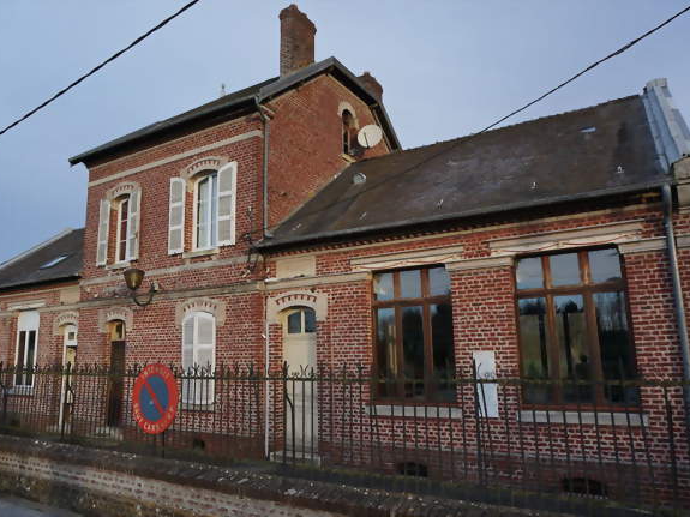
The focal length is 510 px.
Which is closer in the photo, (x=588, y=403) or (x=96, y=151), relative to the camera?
(x=588, y=403)

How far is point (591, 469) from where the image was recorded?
697 cm

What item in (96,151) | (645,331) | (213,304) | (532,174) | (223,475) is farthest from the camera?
(96,151)

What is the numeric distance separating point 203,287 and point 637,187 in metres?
8.37

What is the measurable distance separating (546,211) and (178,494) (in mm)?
6413

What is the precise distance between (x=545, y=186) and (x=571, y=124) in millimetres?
3109

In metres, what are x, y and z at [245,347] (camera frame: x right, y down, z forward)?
(-2.02, 1.80, 10.39)

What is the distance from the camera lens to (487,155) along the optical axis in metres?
10.6

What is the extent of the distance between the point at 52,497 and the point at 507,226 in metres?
8.01

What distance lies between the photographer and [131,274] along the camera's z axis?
468 inches

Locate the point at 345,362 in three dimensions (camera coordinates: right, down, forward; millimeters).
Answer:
(-3, 1887, 9315)

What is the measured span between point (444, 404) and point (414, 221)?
303cm

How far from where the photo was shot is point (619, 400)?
23.8ft

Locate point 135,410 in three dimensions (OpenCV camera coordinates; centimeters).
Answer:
(-278, 201, 674)

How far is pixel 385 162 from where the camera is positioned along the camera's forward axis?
13.1 m

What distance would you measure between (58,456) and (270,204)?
20.1ft

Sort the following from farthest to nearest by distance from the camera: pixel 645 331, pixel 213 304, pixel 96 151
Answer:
pixel 96 151
pixel 213 304
pixel 645 331

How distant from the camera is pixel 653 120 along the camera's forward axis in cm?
893

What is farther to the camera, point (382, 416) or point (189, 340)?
point (189, 340)

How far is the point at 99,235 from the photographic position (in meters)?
13.7

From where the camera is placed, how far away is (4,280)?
56.1ft

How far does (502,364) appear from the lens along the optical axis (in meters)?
8.01
